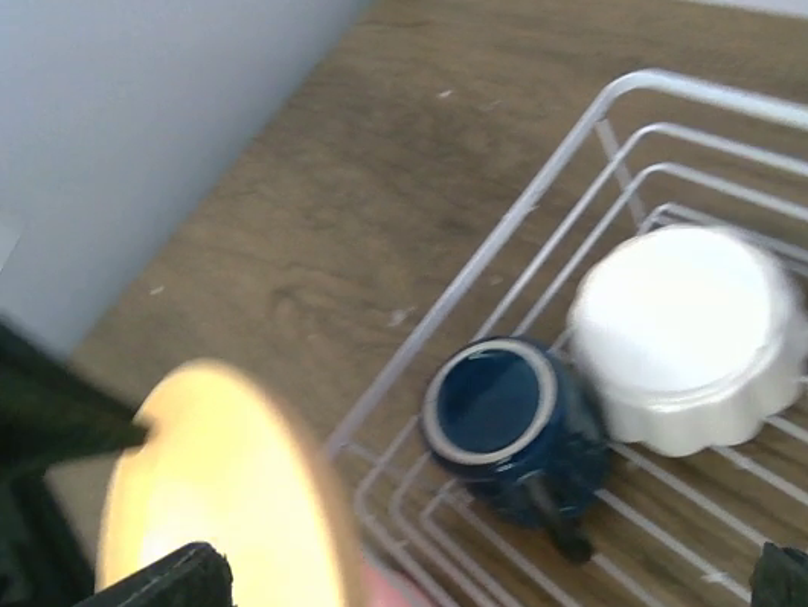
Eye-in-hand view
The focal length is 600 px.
Query: Determine whether the dark blue mug is narrower than 30 cm.
Result: Yes
Query: what depth is the dark blue mug at
Use cm.
Result: It's about 29.5 cm away.
